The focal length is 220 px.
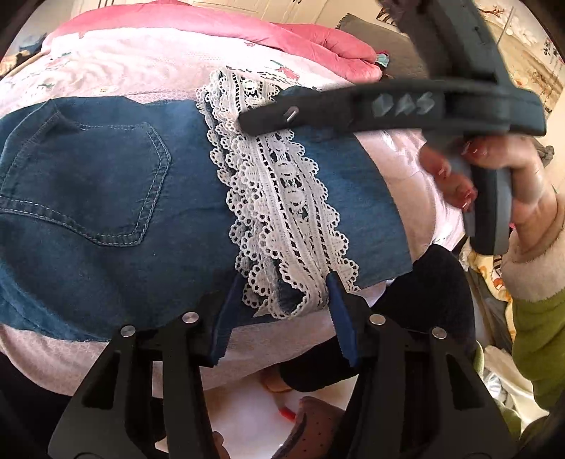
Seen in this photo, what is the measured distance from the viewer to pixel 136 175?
0.103 meters

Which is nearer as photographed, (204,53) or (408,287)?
(408,287)

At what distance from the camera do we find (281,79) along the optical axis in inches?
13.63

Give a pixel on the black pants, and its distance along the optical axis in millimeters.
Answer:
(434, 282), 230 millimeters

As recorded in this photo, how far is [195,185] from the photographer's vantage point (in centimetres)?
11.7

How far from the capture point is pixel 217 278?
9.8cm

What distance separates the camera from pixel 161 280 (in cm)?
8.3

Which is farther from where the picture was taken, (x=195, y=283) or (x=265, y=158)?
(x=265, y=158)

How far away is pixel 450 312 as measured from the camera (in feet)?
0.631

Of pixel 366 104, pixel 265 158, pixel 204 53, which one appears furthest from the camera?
pixel 204 53

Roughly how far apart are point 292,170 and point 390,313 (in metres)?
0.221

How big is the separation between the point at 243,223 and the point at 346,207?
78 millimetres

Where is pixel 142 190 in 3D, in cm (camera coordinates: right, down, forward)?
(-7.6, -1.9, 10.0)

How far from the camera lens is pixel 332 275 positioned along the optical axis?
0.109 meters

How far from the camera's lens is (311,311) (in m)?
0.108

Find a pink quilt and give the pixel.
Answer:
(317, 42)

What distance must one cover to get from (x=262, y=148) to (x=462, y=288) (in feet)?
0.988

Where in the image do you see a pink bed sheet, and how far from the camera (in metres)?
(141, 67), 0.213 metres

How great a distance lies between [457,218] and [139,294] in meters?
0.520

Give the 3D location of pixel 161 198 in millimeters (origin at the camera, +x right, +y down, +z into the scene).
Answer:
(-65, -14, 103)
